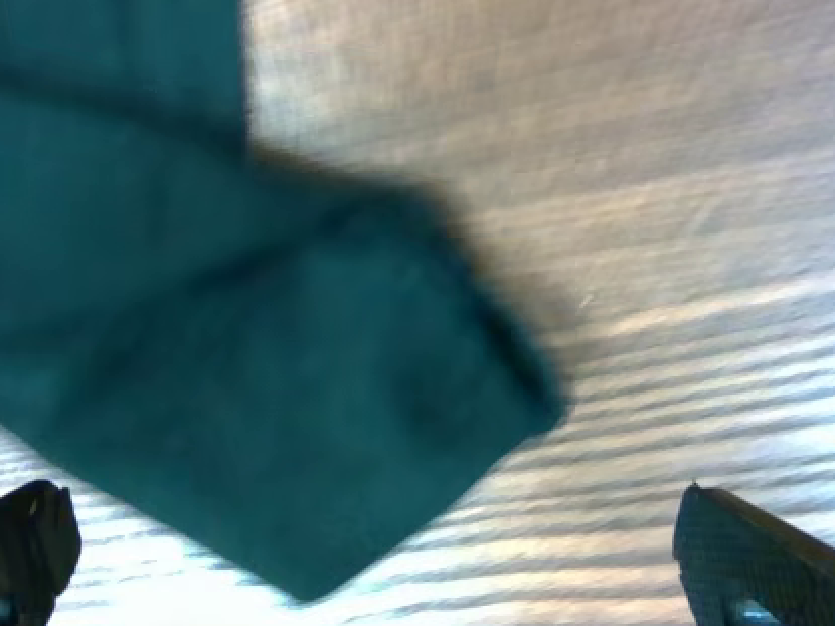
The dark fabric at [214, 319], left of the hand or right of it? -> Left.
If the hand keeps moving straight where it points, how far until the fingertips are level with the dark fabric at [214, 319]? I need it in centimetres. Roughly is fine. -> 7 centimetres.
